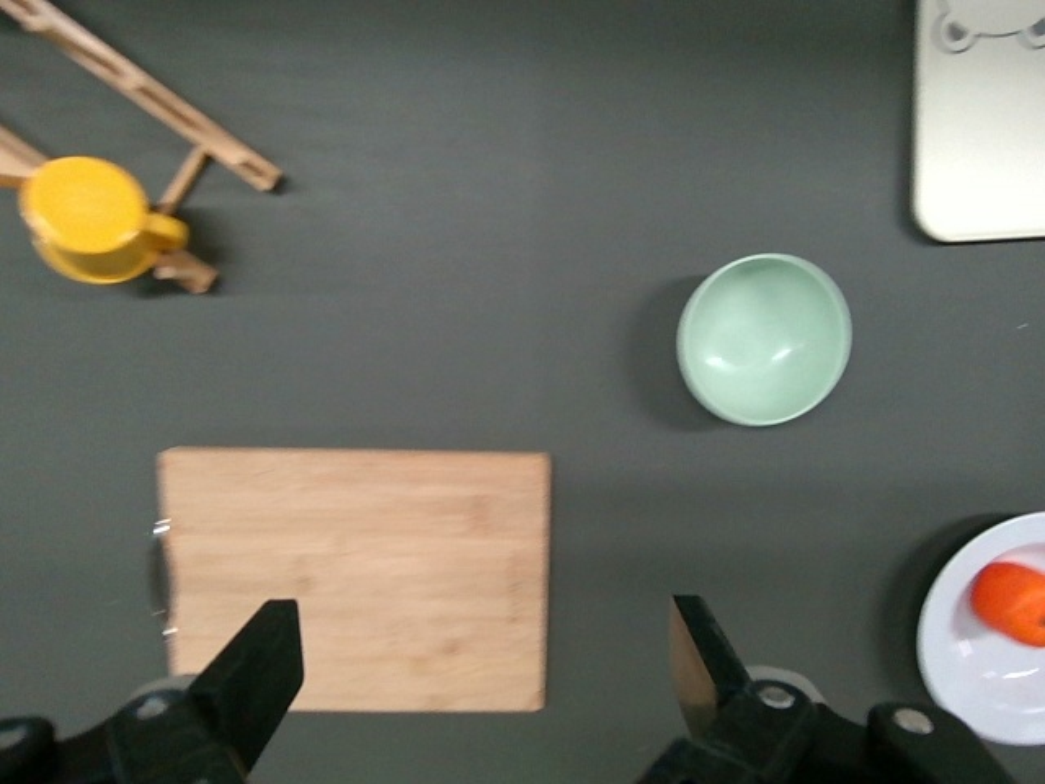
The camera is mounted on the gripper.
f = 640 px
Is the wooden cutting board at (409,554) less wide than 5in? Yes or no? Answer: no
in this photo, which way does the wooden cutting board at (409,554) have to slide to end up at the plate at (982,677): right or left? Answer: right
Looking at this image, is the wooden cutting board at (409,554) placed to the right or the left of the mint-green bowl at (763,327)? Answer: left
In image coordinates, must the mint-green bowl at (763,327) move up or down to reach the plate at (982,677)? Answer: down
